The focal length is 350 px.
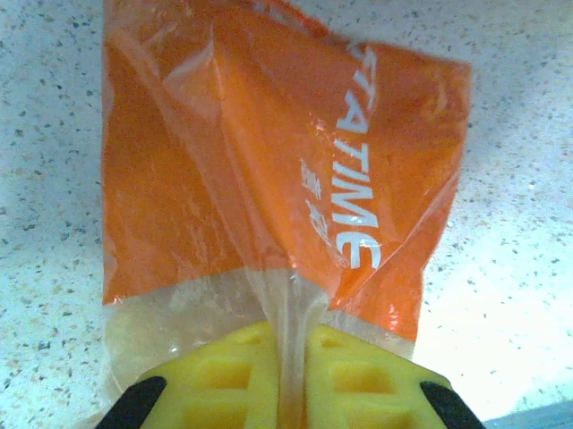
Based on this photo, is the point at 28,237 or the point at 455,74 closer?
the point at 28,237

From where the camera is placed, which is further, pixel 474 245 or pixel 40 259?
pixel 474 245

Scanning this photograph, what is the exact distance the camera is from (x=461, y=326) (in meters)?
0.216

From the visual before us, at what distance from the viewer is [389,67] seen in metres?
0.201

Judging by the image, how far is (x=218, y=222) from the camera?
17.4 centimetres

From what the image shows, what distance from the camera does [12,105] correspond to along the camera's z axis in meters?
0.158

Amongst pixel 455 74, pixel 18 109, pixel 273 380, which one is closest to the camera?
pixel 273 380

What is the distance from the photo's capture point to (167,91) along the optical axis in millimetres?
165

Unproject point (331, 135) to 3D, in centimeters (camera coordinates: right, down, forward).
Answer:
(2.5, -4.3, 19.0)

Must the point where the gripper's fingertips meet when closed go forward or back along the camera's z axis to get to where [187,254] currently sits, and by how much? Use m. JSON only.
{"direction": "forward", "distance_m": 0.083}

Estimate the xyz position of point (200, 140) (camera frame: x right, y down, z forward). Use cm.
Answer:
(-4.0, -3.5, 16.4)

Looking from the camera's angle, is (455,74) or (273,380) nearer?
(273,380)

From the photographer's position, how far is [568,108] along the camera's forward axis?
231 mm

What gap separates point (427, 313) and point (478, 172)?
9.3cm

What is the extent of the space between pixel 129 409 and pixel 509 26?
27.8 cm

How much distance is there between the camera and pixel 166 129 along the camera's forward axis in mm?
170

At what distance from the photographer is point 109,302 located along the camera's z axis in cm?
17.0

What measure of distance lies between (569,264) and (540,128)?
0.095 meters

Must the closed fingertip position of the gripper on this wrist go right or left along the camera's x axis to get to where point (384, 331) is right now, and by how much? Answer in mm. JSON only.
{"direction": "right", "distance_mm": 56}

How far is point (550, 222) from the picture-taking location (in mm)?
230

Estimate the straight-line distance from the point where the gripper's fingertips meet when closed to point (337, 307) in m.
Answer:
0.106

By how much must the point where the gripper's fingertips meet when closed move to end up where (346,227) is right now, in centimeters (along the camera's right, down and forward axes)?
(3.1, -2.7, 9.4)

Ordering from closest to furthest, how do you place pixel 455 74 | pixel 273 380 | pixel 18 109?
pixel 273 380, pixel 18 109, pixel 455 74

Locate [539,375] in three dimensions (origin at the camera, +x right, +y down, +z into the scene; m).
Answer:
(0.169, 0.108, 0.231)

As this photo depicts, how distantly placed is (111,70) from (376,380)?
6.90 inches

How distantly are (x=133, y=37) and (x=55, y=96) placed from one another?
46mm

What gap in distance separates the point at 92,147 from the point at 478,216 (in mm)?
222
